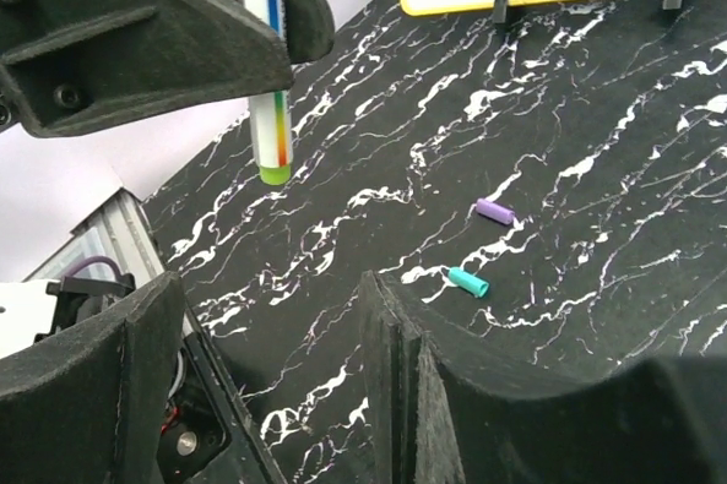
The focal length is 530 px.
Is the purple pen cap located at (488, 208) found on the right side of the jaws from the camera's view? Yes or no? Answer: Yes
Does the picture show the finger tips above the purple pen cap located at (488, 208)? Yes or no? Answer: No
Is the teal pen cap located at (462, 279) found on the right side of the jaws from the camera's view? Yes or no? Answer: Yes
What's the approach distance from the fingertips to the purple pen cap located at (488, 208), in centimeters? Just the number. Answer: 20.6
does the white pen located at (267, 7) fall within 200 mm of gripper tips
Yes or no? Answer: Yes
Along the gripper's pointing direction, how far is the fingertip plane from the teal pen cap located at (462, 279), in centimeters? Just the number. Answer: 14.8
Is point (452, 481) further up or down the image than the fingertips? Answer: Down
